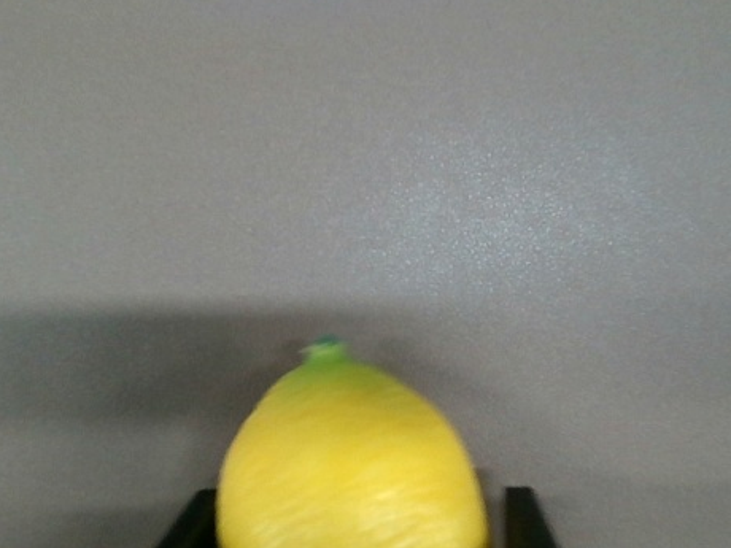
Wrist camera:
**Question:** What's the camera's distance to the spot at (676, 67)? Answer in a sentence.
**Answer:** Relative to the camera, the spot at (676, 67) sits at a depth of 6.5 in.

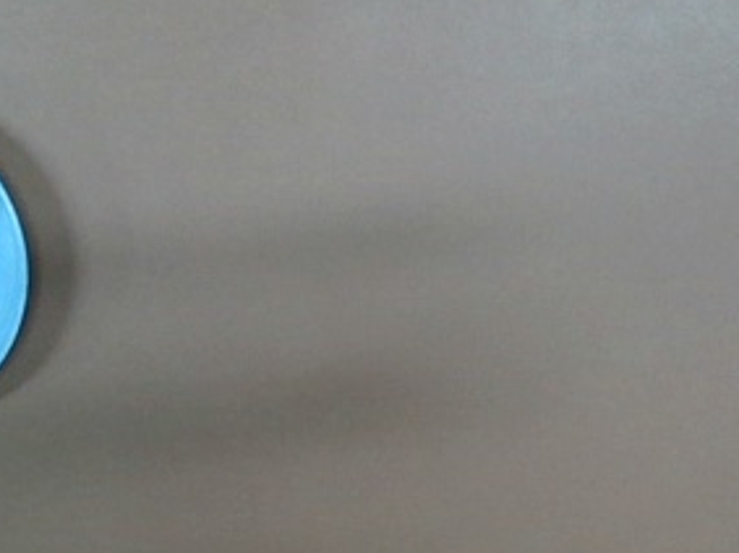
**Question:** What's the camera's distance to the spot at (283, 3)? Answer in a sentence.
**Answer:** Relative to the camera, the spot at (283, 3) sits at a depth of 23.1 in.

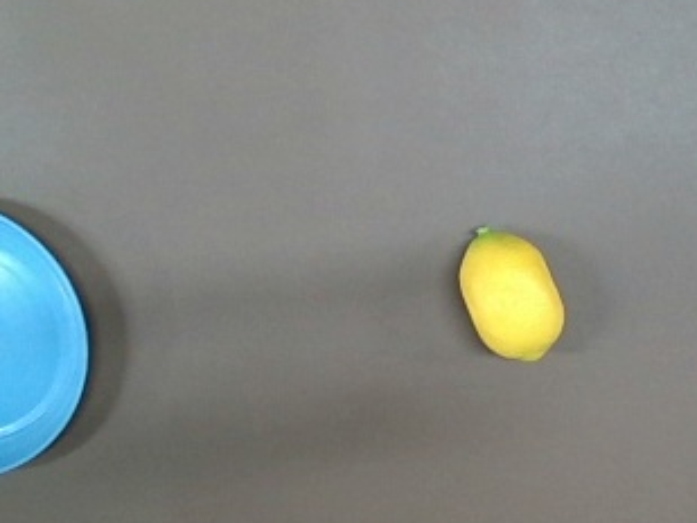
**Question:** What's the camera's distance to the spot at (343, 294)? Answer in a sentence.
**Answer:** Relative to the camera, the spot at (343, 294) sits at a depth of 24.2 in.

